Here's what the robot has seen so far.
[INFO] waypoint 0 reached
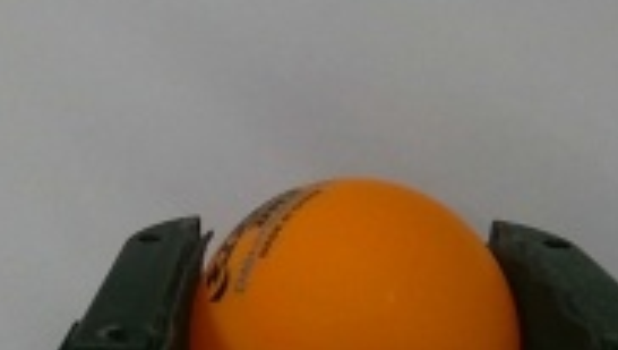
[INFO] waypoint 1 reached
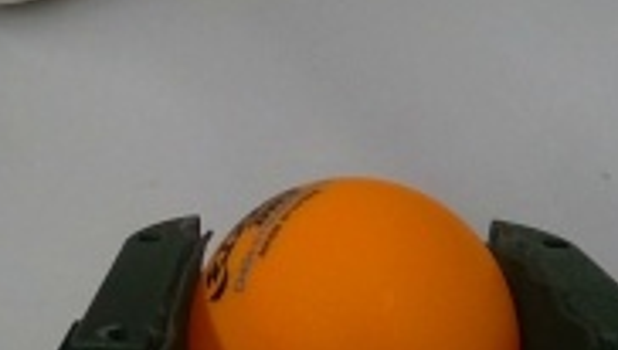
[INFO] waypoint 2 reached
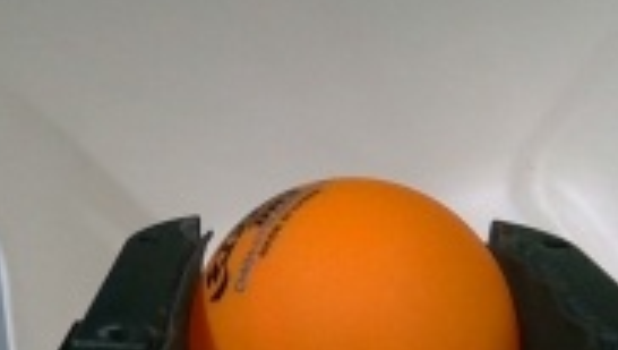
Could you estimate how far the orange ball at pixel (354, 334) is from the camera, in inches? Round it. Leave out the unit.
3
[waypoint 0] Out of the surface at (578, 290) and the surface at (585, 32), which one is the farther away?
surface at (585, 32)
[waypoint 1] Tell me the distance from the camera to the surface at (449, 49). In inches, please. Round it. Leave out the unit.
8
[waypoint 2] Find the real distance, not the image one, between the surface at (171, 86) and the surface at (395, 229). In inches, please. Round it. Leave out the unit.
7
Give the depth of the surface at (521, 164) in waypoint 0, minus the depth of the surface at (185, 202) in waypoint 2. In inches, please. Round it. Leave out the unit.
-6
